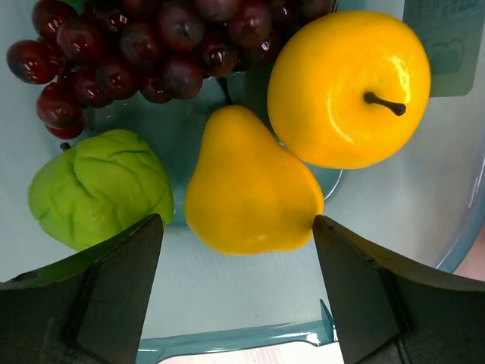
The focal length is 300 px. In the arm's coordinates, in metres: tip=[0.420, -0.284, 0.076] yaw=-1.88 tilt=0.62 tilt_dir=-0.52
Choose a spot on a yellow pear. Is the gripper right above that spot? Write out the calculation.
Yellow pear: at (255, 199)
Where the gripper would land: (239, 223)
Gap right in the picture ≈ 0.006 m
Gap up in the picture ≈ 0.014 m
Picture right, in the arm's axes = (cos(yaw), sin(yaw)) = (cos(-1.88), sin(-1.88)) = (-0.304, -0.953)
Picture up, in the arm's axes = (-sin(yaw), cos(yaw)) = (0.953, -0.304)
Move = gap right · picture right + gap up · picture up = 0.006 · (-0.304, -0.953) + 0.014 · (0.953, -0.304) = (0.012, -0.010) m
Goal = tip + move = (0.420, -0.284) + (0.012, -0.010) = (0.432, -0.294) m
Distance to move = √(0.012² + (-0.010)²) = 0.016 m
Lined up (within 0.02 m)? 0.016 < 0.02, so yes
